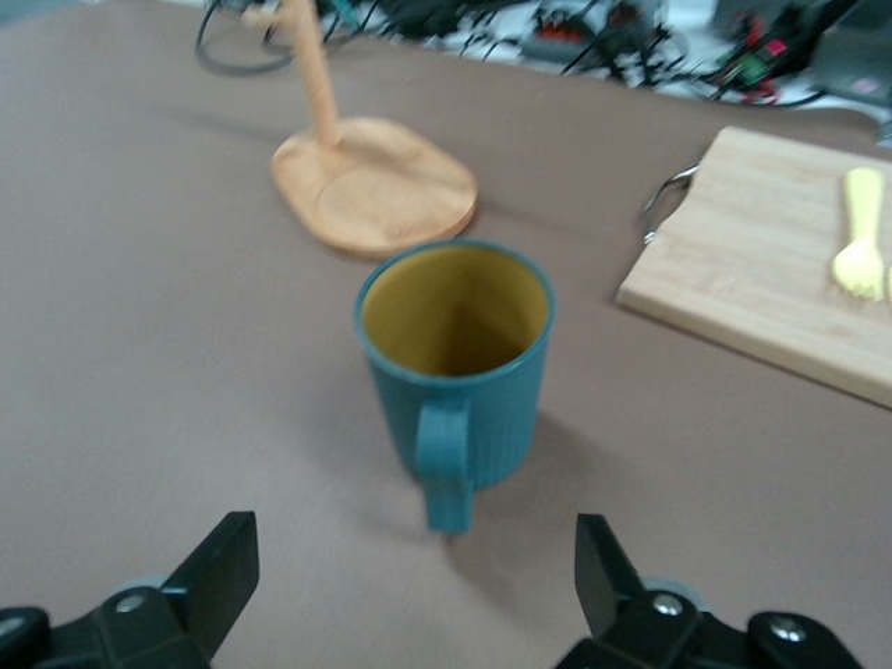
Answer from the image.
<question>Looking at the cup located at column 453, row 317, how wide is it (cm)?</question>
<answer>Approx. 7.1 cm</answer>
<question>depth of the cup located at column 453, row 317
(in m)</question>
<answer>Approx. 0.278 m</answer>
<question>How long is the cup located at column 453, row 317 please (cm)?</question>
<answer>Approx. 11.6 cm</answer>
